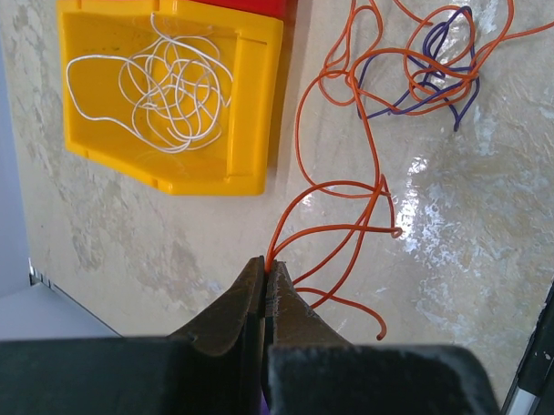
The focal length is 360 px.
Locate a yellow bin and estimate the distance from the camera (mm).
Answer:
(164, 176), 252 mm

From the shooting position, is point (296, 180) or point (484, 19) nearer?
point (484, 19)

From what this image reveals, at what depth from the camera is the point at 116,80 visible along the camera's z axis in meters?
0.32

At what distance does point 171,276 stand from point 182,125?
172 mm

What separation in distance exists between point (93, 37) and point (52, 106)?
9.24 inches

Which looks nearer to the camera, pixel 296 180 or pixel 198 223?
pixel 296 180

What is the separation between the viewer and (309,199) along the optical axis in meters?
0.27

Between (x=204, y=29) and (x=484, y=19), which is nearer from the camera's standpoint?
(x=484, y=19)

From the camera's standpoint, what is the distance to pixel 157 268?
41.1 centimetres

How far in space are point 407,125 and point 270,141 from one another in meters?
0.11

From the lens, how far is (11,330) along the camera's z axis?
579 mm

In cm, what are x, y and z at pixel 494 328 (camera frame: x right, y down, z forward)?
(13.5, 7.5, 21.4)

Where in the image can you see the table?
[481, 234]

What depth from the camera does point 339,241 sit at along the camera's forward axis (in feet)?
0.87

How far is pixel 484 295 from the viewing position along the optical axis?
213 mm

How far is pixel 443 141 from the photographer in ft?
0.69

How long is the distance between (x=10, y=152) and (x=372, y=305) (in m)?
0.62

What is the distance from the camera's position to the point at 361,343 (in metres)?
0.07

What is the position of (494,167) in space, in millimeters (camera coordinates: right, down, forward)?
(123, -22, 196)
